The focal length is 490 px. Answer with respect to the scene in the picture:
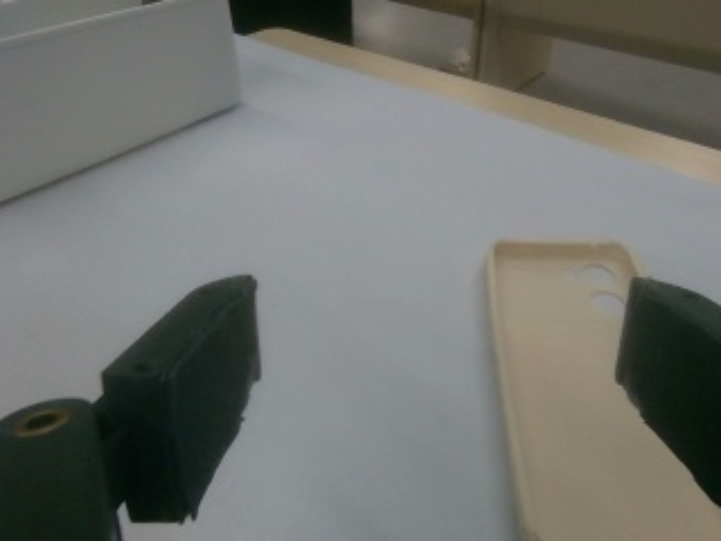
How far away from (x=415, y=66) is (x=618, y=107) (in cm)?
171.6

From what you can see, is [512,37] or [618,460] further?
[512,37]

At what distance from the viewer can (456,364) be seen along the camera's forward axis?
224mm

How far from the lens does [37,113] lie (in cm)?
32.7

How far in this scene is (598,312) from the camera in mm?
237

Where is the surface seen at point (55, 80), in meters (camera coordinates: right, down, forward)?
(-0.195, -0.122, 0.325)

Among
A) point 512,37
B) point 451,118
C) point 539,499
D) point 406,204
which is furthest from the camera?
point 512,37

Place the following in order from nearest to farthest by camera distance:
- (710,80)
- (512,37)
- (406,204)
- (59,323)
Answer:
(59,323)
(406,204)
(512,37)
(710,80)

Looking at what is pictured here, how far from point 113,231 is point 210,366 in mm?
275

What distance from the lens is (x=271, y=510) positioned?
182 millimetres

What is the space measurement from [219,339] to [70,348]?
0.208m

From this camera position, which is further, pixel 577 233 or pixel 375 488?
pixel 577 233

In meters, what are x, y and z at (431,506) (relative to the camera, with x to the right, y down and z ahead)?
(0.026, 0.087, 0.178)

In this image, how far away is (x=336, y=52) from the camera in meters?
0.596

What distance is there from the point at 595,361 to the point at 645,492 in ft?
0.194

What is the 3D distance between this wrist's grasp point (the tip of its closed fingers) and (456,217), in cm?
20.3

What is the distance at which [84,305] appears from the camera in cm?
26.8

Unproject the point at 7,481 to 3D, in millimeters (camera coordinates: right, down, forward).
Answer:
(-36, 22, 52)

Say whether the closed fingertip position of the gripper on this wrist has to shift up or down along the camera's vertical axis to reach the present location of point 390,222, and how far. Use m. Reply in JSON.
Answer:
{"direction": "up", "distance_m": 0.037}

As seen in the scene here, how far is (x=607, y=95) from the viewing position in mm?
1984

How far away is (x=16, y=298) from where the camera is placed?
275 millimetres

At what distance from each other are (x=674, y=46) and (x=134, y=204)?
1.577 metres

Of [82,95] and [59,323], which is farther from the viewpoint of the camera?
[82,95]

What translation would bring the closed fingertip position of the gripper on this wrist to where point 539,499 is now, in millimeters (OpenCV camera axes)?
(49, 77, 62)

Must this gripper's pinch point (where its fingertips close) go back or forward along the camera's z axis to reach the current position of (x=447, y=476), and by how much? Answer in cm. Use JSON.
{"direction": "forward", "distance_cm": 7.4}

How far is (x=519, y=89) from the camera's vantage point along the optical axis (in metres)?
2.073
